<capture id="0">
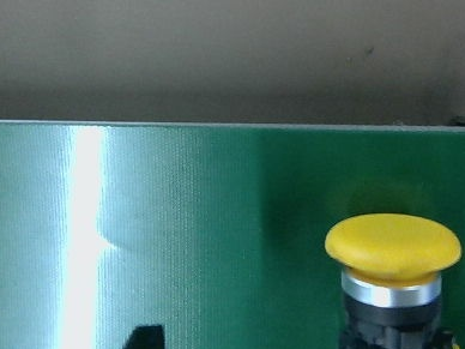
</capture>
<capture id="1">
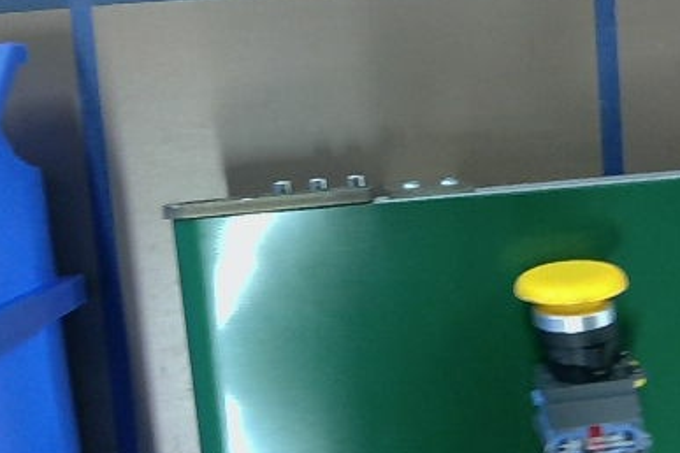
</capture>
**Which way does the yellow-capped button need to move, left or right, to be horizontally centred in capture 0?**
left

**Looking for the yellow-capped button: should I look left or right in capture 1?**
right

